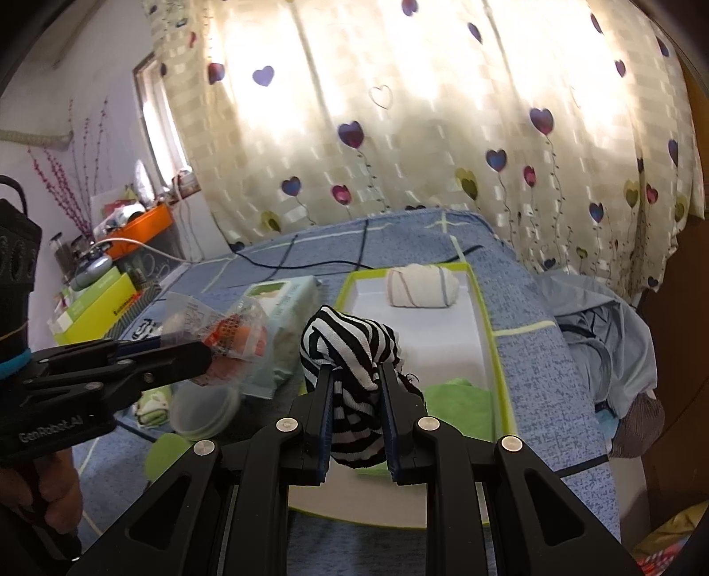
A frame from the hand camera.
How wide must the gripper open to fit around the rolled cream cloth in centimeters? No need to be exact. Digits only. 5
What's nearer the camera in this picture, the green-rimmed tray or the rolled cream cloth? green-rimmed tray
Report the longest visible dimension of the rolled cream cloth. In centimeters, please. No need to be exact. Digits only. 8
